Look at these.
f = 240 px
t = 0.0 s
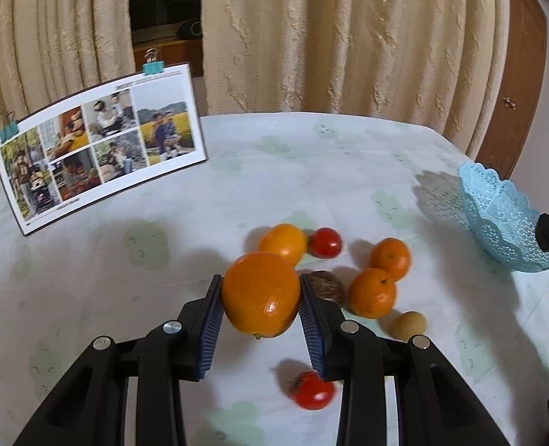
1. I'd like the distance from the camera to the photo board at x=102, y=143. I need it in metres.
0.229
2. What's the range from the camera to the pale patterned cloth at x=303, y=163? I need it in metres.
0.330
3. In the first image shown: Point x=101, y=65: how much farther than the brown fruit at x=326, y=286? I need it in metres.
0.181
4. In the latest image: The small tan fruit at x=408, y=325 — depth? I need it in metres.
0.151
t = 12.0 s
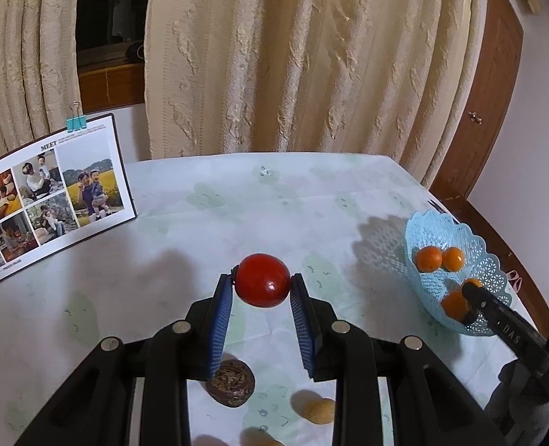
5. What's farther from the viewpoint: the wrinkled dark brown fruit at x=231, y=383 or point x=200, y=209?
point x=200, y=209
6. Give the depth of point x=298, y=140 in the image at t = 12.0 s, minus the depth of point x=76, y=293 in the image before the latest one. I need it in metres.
0.559
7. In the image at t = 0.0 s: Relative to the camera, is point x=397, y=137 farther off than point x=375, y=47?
no
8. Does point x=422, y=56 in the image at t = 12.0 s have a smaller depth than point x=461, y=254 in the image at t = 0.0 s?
no
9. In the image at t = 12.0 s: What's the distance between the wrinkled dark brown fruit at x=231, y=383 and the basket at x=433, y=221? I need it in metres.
0.352
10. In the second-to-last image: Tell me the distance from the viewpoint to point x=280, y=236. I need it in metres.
0.190
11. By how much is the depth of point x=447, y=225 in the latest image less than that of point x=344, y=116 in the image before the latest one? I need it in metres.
0.112
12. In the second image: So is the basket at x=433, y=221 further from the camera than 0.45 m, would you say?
no
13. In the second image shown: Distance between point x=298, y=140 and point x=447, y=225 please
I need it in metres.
0.517
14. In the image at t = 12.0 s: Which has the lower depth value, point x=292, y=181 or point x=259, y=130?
point x=292, y=181
